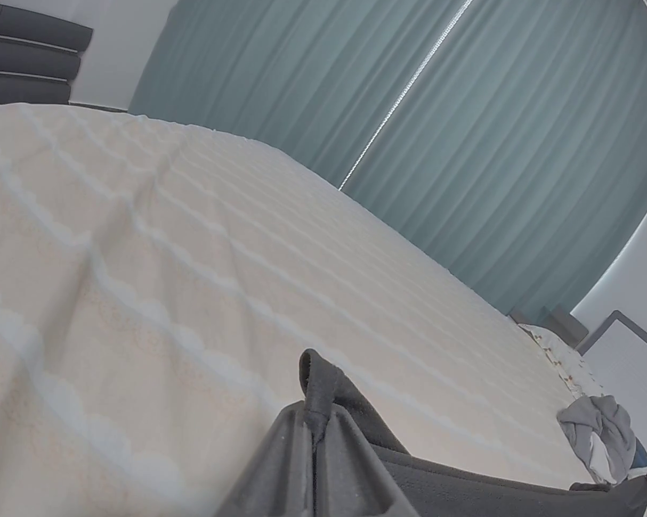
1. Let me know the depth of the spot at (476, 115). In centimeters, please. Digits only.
123.0
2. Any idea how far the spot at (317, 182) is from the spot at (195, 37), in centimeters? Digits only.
139.2
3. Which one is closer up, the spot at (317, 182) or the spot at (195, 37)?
spot at (317, 182)
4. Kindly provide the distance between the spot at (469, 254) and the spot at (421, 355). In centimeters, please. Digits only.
134.1
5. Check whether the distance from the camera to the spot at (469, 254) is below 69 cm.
no
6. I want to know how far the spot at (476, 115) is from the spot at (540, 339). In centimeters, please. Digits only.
117.5
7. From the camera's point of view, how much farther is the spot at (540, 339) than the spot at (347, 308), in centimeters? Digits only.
81.3
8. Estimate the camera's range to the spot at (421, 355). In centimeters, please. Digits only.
33.6
